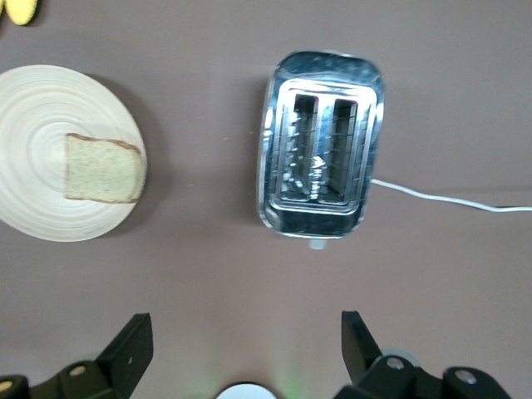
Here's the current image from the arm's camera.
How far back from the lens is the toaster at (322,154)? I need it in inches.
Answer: About 16.8 in
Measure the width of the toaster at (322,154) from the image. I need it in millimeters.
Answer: About 156 mm
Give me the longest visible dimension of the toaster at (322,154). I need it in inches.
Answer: About 9.6 in
